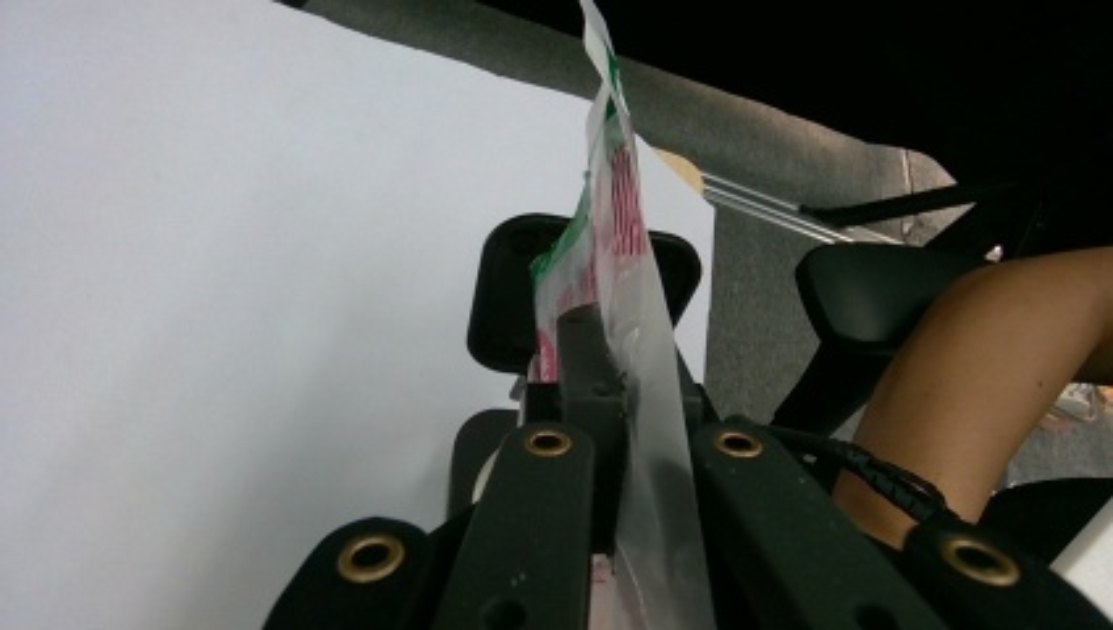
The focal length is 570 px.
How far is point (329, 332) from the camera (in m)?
0.31
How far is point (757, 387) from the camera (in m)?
1.18
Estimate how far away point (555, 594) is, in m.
0.05
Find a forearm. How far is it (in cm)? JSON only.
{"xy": [996, 353], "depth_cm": 28.5}
